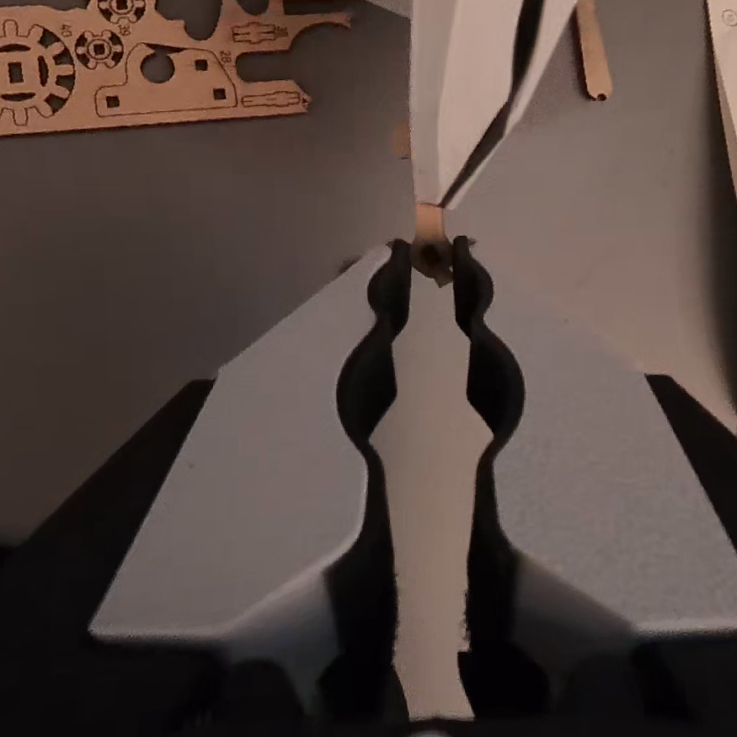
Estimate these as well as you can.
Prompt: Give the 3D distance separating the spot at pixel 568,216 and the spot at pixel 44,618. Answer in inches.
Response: 7.1

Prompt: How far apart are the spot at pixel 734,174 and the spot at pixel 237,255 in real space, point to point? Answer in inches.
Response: 6.3

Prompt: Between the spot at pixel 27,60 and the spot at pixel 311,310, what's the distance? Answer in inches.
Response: 5.6

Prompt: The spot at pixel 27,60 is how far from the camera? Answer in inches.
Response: 7.6

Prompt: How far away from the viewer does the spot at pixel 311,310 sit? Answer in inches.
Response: 4.4

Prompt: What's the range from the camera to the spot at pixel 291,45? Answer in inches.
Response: 7.9

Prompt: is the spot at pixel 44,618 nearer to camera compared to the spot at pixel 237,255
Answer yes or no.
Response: Yes.

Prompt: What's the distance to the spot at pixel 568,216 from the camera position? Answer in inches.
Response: 8.2

